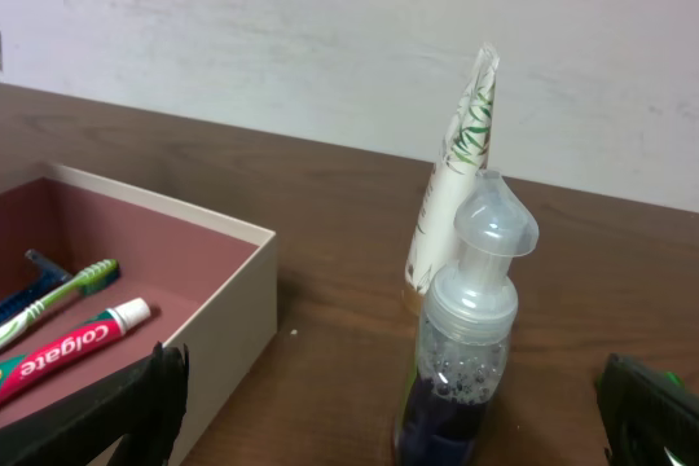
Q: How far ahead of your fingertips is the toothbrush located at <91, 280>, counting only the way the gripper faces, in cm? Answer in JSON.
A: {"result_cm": 18.5}
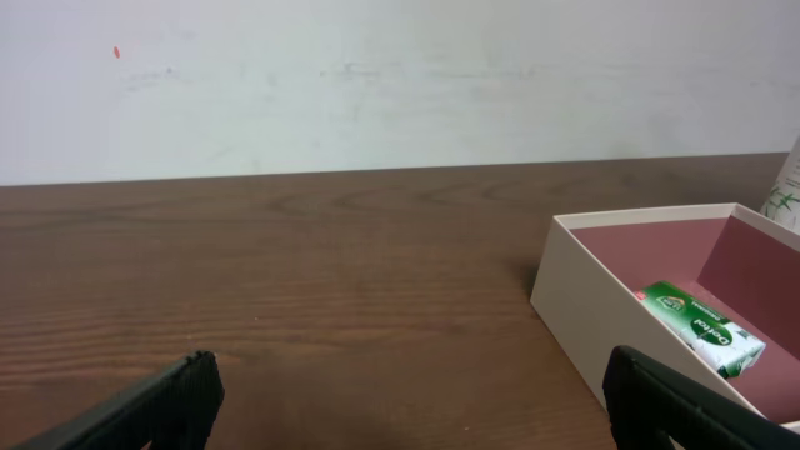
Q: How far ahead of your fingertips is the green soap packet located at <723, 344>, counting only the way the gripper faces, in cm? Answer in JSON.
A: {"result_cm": 15.0}
